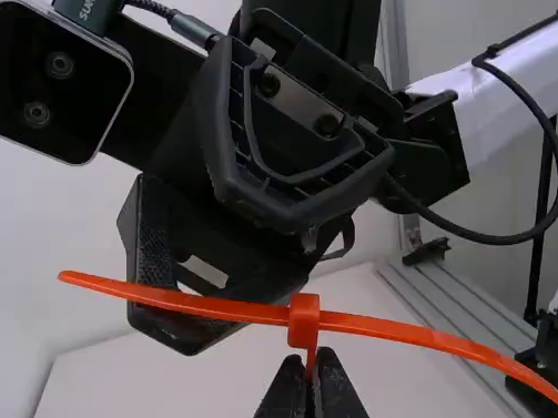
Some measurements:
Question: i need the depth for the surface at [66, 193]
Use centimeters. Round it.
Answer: around 80 cm

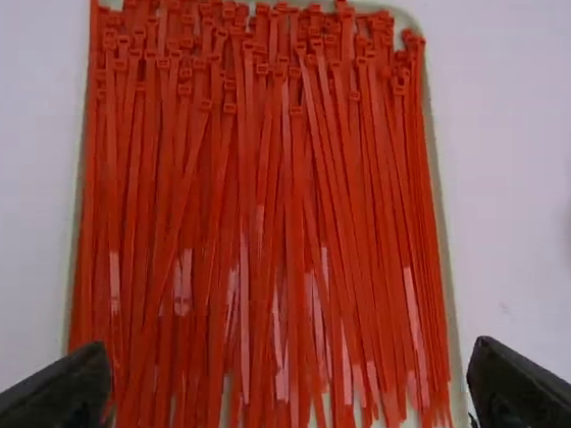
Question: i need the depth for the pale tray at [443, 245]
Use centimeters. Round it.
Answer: around 30 cm

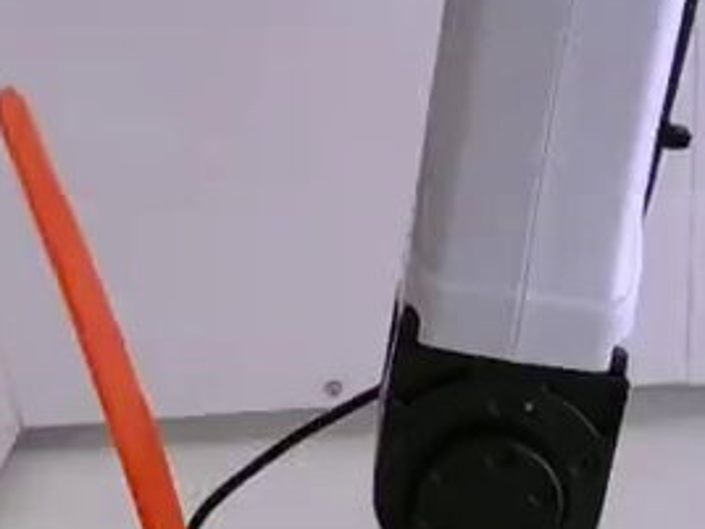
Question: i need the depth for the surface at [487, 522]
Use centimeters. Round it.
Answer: around 26 cm

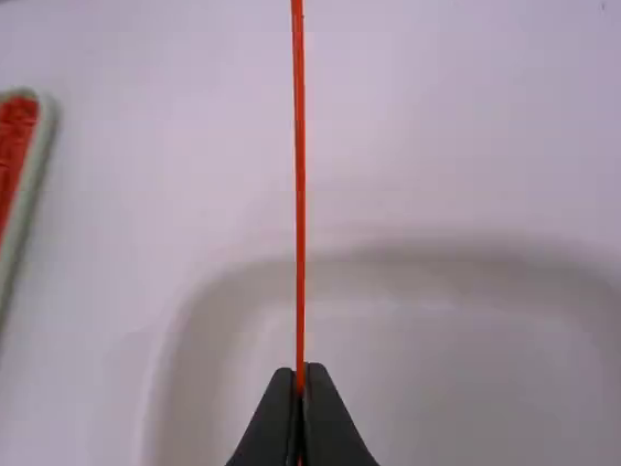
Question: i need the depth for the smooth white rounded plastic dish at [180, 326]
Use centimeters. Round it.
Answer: around 18 cm

